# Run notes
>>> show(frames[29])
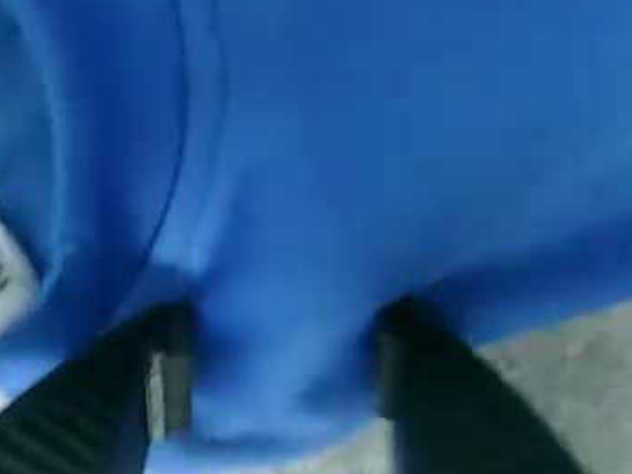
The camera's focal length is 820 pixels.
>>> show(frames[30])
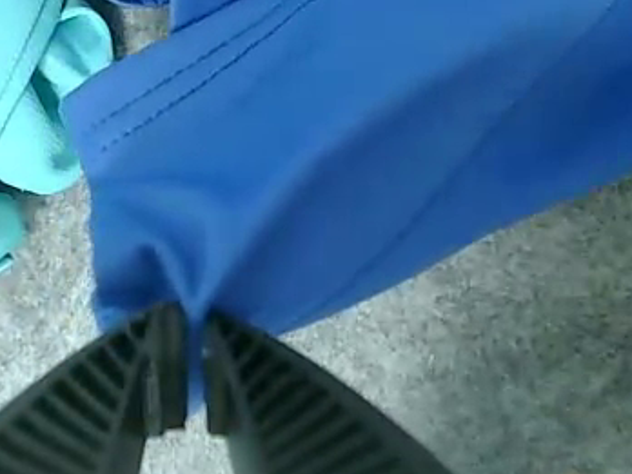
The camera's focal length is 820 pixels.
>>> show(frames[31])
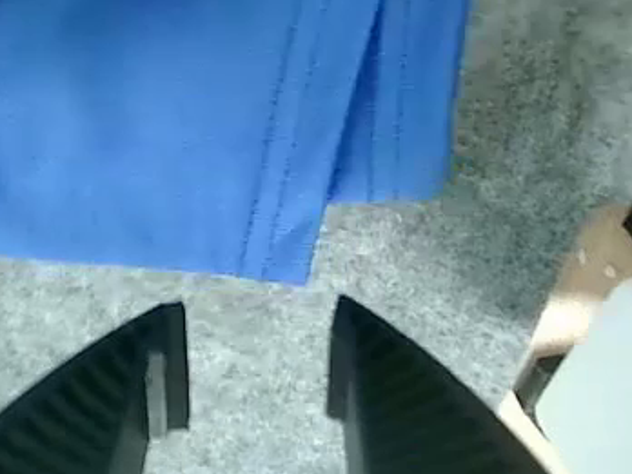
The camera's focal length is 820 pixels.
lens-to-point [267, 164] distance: 17.7 cm
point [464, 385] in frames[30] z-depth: 23.0 cm
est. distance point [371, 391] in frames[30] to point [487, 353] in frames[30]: 3.3 cm
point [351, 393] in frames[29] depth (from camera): 12.5 cm
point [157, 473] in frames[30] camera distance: 24.3 cm
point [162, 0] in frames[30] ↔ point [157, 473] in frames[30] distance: 13.6 cm
